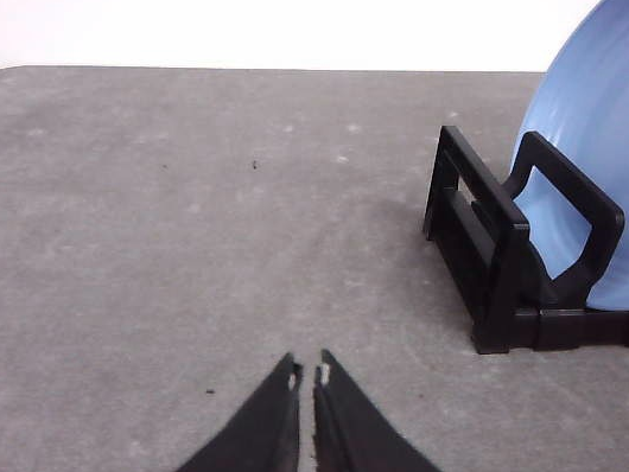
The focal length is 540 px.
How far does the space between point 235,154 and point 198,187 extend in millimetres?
65

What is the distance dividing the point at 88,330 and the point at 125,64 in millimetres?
490

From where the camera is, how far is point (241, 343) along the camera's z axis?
283 mm

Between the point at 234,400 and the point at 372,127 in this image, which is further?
the point at 372,127

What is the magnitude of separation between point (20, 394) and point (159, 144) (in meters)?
0.286

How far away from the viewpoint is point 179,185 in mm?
425

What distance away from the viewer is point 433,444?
0.235 metres

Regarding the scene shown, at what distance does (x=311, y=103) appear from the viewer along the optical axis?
589mm

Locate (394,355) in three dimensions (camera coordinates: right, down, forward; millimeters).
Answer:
(41, 62, 279)

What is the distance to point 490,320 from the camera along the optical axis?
0.273 meters

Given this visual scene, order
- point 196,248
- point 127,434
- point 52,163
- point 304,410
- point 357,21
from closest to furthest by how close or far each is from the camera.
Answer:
point 304,410
point 127,434
point 196,248
point 52,163
point 357,21

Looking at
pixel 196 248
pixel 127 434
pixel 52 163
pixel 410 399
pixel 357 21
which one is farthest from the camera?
pixel 357 21

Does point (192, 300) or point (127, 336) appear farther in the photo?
point (192, 300)

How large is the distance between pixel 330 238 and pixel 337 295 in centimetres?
6.1

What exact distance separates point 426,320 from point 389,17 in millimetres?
476

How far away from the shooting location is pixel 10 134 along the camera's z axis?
0.498 metres

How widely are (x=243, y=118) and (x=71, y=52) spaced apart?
0.930ft

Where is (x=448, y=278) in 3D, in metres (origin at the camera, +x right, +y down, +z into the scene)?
(0.083, 0.026, 0.335)

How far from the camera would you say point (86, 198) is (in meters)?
0.404

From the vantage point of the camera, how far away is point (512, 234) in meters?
0.244

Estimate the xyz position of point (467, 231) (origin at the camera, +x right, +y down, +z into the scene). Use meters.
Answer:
(0.088, -0.002, 0.311)

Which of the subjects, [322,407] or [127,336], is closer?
[322,407]

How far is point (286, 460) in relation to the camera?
0.292ft
